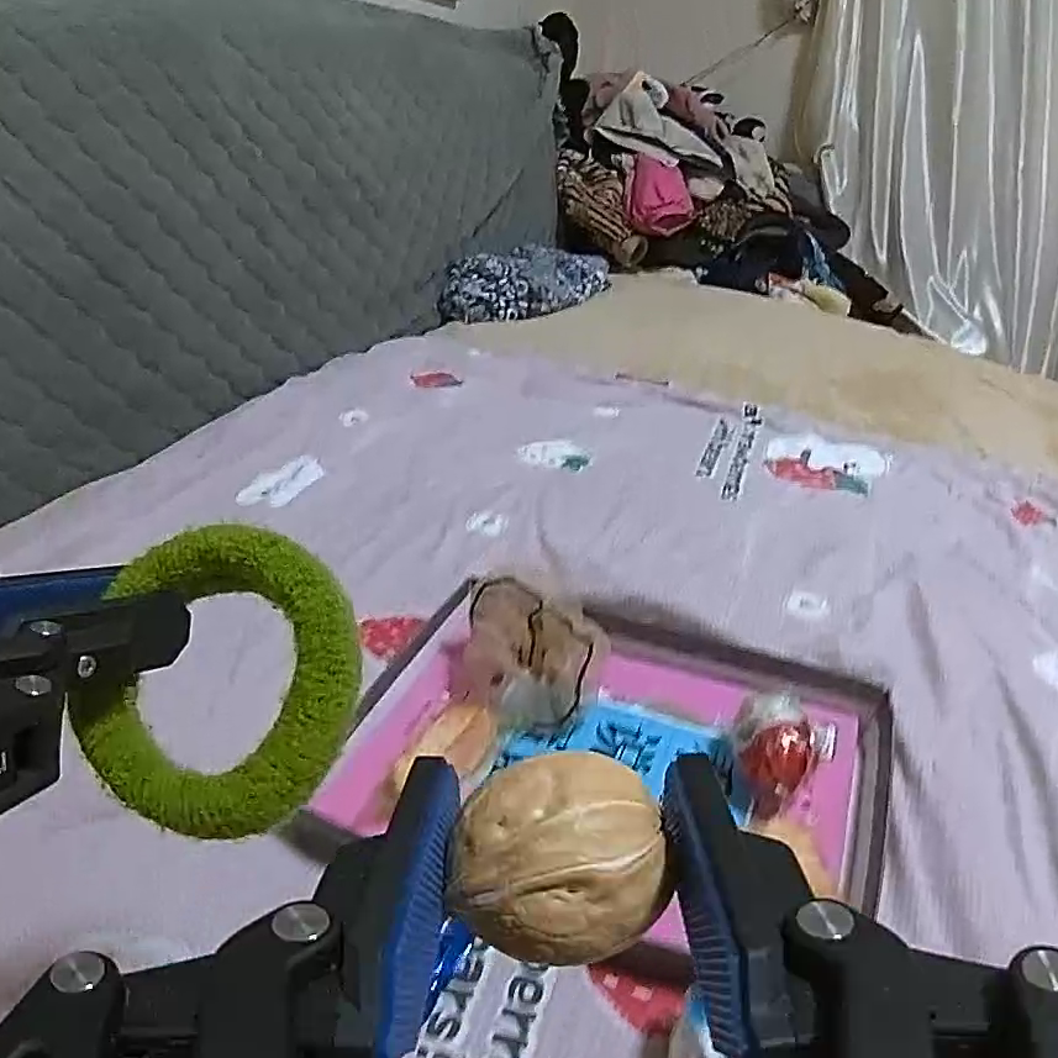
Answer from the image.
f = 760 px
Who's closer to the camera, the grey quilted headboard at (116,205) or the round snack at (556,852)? The closer one is the round snack.
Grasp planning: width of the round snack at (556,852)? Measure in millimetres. About 30 millimetres, judging by the image.
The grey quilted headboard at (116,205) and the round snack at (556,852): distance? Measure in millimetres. About 868 millimetres apart.
